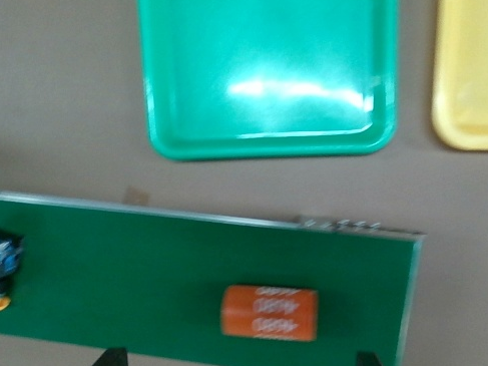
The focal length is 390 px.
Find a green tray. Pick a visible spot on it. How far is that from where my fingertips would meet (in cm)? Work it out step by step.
Where the fingertips would meet: pixel (245, 360), depth ~ 16.4 cm
Green tray: pixel (265, 66), depth ~ 40.4 cm
Ahead = object depth - fingertip depth = 40.4 - 16.4 = 24.0 cm
Right of the fingertips ~ 0.4 cm
Down from the fingertips ~ -21.9 cm
Distance = sqrt(ahead**2 + right**2 + down**2) = sqrt(24.0**2 + 0.4**2 + (-21.9)**2) = 32.5 cm
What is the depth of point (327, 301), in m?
0.369
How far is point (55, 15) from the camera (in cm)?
42.1
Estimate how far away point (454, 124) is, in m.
0.379
